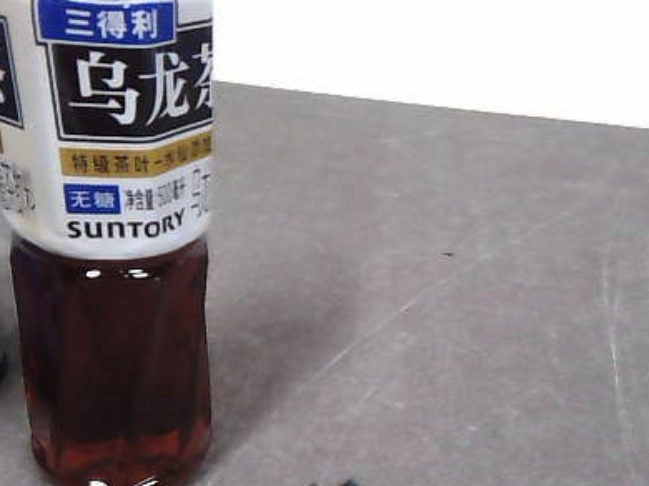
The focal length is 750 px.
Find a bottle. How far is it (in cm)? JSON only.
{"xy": [90, 19], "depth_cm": 16.9}
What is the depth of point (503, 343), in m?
0.374
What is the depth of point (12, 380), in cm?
31.3
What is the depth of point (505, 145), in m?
0.614
